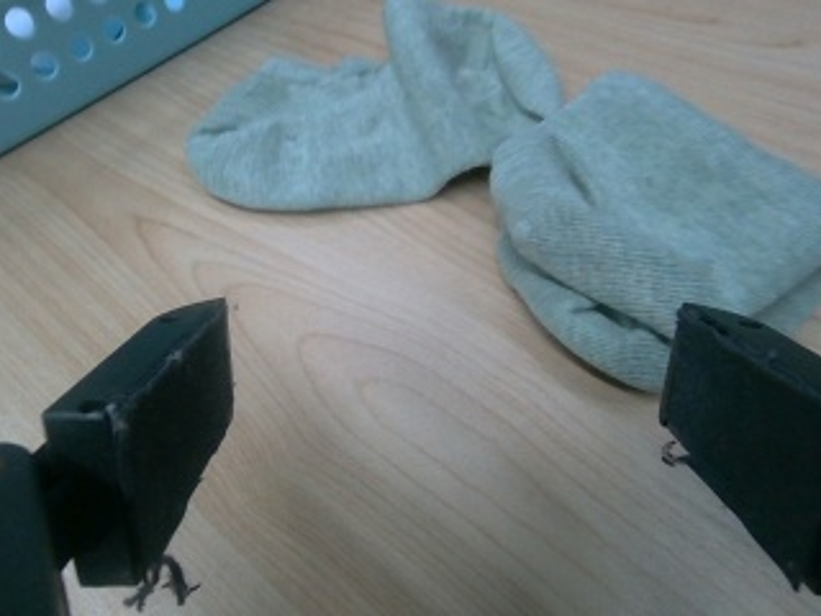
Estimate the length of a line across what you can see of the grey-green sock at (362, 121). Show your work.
Physical size ≈ 12.6 cm
Edge pixels: (216, 197), (529, 37)
Size in pixels = √((529 - 216)² + (197 - 37)²) = 352 px
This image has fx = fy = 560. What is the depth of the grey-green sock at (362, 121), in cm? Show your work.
Distance from the camera = focal length × physical size / size in pixels = 560 × 12.6 / 352 = 20.0 cm
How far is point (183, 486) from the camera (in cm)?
7.8
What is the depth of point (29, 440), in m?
0.136
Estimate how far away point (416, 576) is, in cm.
11.4
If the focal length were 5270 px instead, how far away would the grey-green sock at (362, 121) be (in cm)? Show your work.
Distance from the camera = focal length × physical size / size in pixels = 5270 × 12.6 / 352 = 188.6 cm
